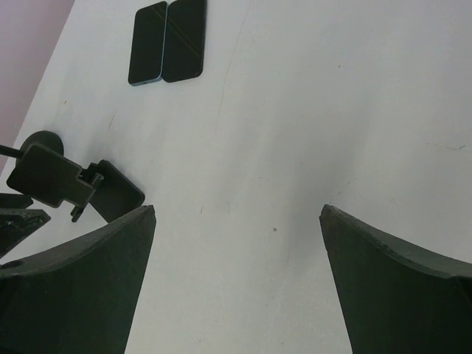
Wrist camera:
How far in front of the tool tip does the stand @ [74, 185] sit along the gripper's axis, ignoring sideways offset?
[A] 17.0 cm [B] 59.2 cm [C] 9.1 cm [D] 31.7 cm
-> A
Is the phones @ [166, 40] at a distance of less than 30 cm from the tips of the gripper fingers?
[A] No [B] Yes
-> A
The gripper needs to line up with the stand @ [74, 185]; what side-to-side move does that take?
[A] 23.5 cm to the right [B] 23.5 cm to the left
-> B
